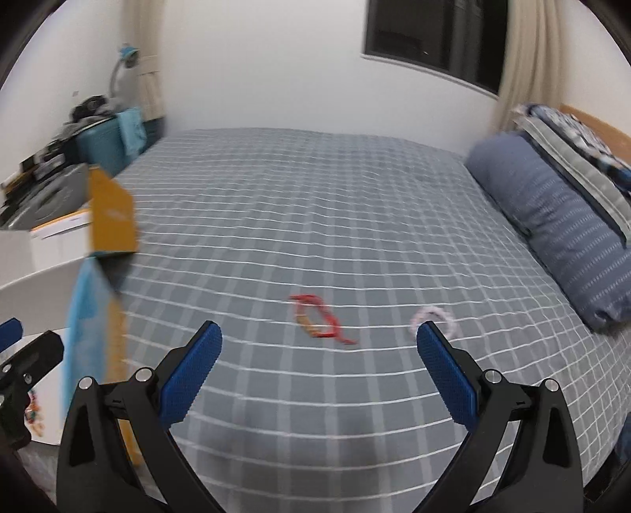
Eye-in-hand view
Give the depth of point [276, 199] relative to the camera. 58.7 cm
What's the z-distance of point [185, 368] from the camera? 7.1 cm
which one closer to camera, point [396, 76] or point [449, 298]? point [449, 298]
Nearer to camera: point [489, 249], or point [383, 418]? point [383, 418]
